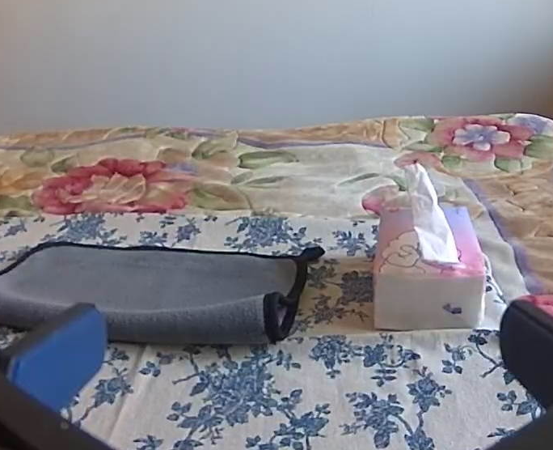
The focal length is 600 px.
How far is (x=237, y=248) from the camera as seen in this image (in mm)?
641

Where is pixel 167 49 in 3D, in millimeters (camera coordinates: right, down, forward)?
(-337, -530, 1762)

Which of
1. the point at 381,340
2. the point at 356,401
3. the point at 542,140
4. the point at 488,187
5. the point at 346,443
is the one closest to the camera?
the point at 346,443

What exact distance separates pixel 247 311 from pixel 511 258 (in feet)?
1.087

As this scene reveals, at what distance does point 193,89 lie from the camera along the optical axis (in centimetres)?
180.2

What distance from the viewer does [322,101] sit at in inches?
70.14

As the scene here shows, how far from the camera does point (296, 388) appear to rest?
1.323 feet

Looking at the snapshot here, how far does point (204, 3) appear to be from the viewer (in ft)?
5.574

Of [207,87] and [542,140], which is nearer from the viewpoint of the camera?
[542,140]

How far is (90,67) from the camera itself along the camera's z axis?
1802 millimetres

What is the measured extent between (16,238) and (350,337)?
1.393 feet

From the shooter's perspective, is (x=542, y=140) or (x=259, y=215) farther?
(x=542, y=140)

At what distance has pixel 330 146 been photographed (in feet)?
3.253

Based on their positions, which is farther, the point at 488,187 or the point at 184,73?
the point at 184,73

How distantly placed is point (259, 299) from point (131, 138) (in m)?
0.716

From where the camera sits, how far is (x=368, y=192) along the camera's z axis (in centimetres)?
82.3

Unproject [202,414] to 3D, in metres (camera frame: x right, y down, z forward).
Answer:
(-0.049, 0.125, 0.378)

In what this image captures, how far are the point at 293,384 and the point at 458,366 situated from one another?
0.396 ft

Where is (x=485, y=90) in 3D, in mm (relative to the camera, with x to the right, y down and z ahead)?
(637, -404, 1719)

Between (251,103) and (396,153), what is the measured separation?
91.5 centimetres

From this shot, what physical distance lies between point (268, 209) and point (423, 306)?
0.367m

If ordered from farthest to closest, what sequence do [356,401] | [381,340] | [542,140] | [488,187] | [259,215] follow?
[542,140] > [488,187] > [259,215] > [381,340] > [356,401]

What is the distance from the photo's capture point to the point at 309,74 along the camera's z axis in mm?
1753
